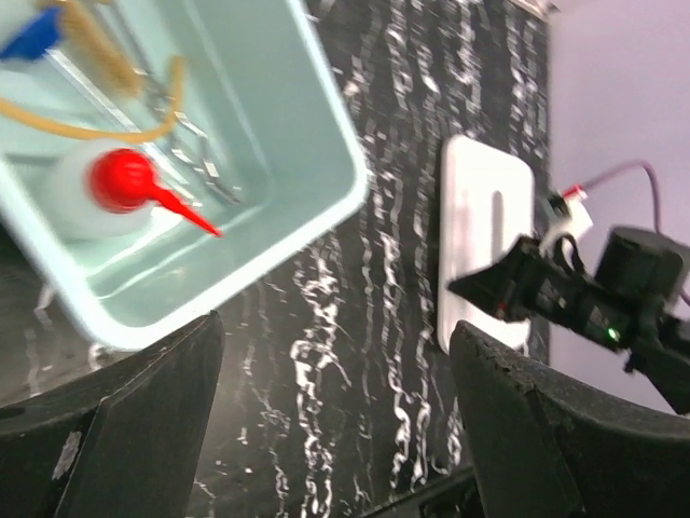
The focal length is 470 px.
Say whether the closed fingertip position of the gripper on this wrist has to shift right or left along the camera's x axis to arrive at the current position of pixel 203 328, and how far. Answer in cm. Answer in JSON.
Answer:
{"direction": "left", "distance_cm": 3.5}

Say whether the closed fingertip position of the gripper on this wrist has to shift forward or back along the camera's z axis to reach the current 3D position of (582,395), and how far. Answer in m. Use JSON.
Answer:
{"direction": "back", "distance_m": 0.066}

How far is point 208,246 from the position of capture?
1.185 feet

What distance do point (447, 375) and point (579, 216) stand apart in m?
0.272

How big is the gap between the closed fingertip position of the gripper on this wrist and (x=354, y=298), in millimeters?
380

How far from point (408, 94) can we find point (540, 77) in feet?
1.140

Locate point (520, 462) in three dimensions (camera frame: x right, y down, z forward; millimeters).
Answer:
(33, 39, 88)

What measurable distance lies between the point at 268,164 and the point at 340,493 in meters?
0.367

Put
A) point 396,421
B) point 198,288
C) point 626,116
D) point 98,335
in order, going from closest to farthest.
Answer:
point 98,335
point 198,288
point 396,421
point 626,116

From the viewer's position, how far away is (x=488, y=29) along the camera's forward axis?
697 mm

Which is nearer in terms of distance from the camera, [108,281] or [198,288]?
[198,288]

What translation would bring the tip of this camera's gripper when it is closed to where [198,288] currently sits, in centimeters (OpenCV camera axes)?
(-8.2, -0.2, 12.5)

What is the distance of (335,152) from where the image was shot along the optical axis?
0.342 meters

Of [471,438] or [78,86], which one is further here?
[78,86]

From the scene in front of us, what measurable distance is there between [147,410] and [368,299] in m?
0.457

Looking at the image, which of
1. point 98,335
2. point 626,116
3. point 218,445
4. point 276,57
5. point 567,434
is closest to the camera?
point 567,434

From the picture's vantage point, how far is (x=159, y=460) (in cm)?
9.5

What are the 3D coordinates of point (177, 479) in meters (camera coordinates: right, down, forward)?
(-0.039, 0.051, 0.106)

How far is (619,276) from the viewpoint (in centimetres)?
43.8

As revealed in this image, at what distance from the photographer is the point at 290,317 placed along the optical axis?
473mm

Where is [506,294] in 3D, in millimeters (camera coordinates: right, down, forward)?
(179, 39, 518)

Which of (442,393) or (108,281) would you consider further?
(442,393)

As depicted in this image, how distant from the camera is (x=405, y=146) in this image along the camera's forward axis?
582 millimetres

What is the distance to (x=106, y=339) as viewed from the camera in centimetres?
23.1

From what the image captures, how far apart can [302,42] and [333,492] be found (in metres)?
0.449

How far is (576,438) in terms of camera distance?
6.7cm

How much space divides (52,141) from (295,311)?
0.844 ft
